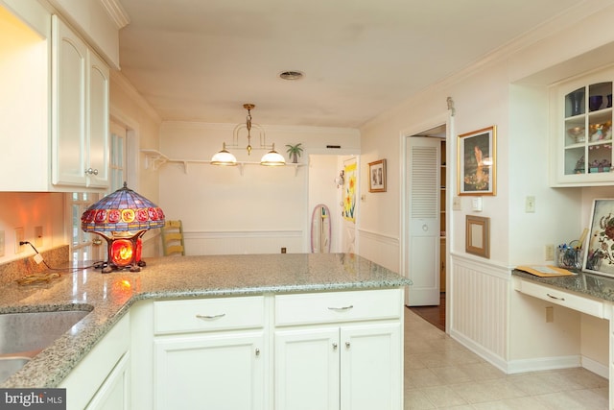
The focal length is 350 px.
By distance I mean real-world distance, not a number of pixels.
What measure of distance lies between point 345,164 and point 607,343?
440 centimetres

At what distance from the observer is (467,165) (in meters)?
2.95

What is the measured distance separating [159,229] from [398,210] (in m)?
3.03

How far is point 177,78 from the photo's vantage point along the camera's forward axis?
9.96 ft

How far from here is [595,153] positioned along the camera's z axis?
2.28m

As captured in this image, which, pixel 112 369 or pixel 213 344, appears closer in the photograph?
pixel 112 369

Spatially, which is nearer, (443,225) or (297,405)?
(297,405)

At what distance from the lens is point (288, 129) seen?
5.05 m

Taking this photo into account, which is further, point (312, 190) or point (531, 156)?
point (312, 190)

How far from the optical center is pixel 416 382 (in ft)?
8.06

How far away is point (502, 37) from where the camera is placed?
91.0 inches

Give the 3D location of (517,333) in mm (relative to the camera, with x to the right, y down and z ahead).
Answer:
(1561, 953, 2559)

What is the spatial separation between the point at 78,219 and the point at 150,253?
1789mm

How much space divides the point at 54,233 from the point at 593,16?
331 centimetres

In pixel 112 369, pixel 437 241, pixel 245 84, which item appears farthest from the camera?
pixel 437 241

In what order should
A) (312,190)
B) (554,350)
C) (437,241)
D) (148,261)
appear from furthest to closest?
(312,190) > (437,241) > (554,350) > (148,261)

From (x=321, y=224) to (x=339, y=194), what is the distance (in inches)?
26.6

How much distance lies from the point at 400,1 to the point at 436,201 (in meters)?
2.71

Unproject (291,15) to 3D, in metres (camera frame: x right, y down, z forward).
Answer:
(-0.09, -1.11, 2.03)

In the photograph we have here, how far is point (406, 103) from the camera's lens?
3.83 metres

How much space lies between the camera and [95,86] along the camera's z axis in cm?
180

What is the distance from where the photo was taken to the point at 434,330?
3.42 meters

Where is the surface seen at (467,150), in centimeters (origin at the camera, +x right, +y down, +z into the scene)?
(137, -47, 294)
